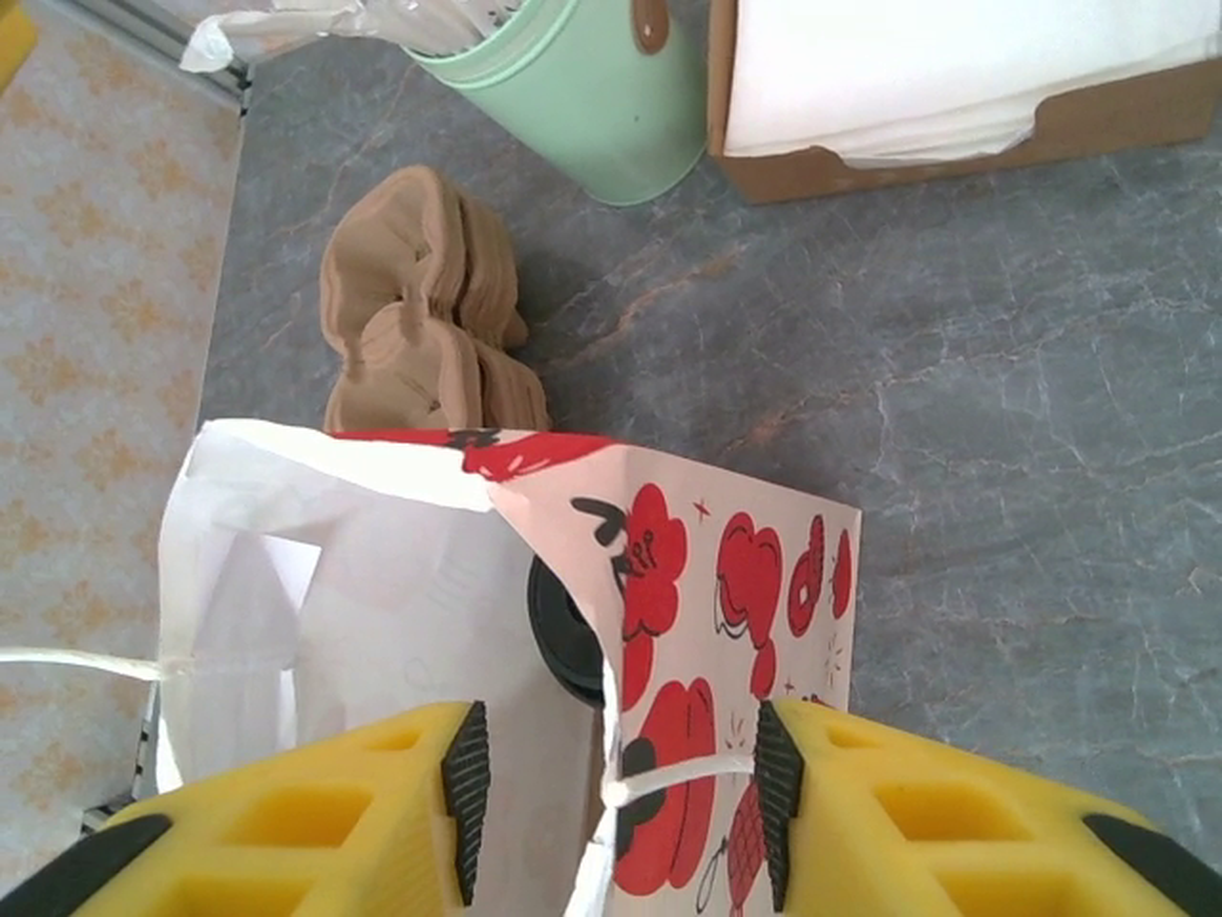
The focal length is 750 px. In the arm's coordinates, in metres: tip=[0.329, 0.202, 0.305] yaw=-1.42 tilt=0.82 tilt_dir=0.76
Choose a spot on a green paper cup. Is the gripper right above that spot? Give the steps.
Green paper cup: pixel (613, 113)
Where the gripper would land: (961, 632)
Offset right in the image ≈ -0.131 m
Offset up in the image ≈ 0.261 m
Image right, in the arm's axes = (cos(yaw), sin(yaw)) = (cos(-1.42), sin(-1.42)) = (0.150, -0.989)
Image up, in the arm's axes = (-sin(yaw), cos(yaw)) = (0.989, 0.150)
Move = offset right × image right + offset up × image up = -0.131 × (0.150, -0.989) + 0.261 × (0.989, 0.150) = (0.238, 0.169) m
Target = tip + move = (0.329, 0.202) + (0.238, 0.169) = (0.567, 0.371) m
Distance to move = √(0.238² + 0.169²) = 0.292 m
Lined up (within 0.02 m)? 0.292 ≥ 0.02, so no
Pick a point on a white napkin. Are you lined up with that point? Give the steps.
White napkin: pixel (875, 81)
Where the gripper would land: (961, 632)
Offset right in the image ≈ -0.009 m
Offset up in the image ≈ 0.250 m
Image right, in the arm's axes = (cos(yaw), sin(yaw)) = (cos(-1.42), sin(-1.42)) = (0.150, -0.989)
Image up, in the arm's axes = (-sin(yaw), cos(yaw)) = (0.989, 0.150)
Move = offset right × image right + offset up × image up = -0.009 × (0.150, -0.989) + 0.250 × (0.989, 0.150) = (0.246, 0.046) m
Target = tip + move = (0.329, 0.202) + (0.246, 0.046) = (0.575, 0.248) m
Distance to move = √(0.246² + 0.046²) = 0.250 m
Lined up (within 0.02 m)? 0.250 ≥ 0.02, so no
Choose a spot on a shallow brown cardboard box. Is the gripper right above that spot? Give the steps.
Shallow brown cardboard box: pixel (1165, 106)
Where the gripper would land: (961, 632)
Offset right in the image ≈ 0.097 m
Offset up in the image ≈ 0.208 m
Image right, in the arm's axes = (cos(yaw), sin(yaw)) = (cos(-1.42), sin(-1.42)) = (0.150, -0.989)
Image up, in the arm's axes = (-sin(yaw), cos(yaw)) = (0.989, 0.150)
Move = offset right × image right + offset up × image up = 0.097 × (0.150, -0.989) + 0.208 × (0.989, 0.150) = (0.220, -0.065) m
Target = tip + move = (0.329, 0.202) + (0.220, -0.065) = (0.549, 0.137) m
Distance to move = √(0.220² + (-0.065)²) = 0.229 m
Lined up (within 0.02 m)? 0.229 ≥ 0.02, so no
